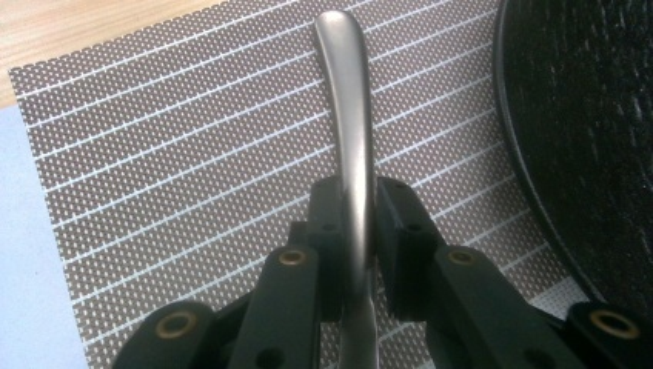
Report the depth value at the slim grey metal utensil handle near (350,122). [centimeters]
The slim grey metal utensil handle near (350,122) sits about 10 cm away.
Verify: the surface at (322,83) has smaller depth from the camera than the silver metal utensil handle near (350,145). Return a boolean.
false
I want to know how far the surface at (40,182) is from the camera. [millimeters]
Roughly 110 mm.
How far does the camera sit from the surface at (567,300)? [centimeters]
About 11 cm from the camera.
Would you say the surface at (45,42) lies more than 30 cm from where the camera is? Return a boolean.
false
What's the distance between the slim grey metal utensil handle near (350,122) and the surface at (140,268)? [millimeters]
~80 mm
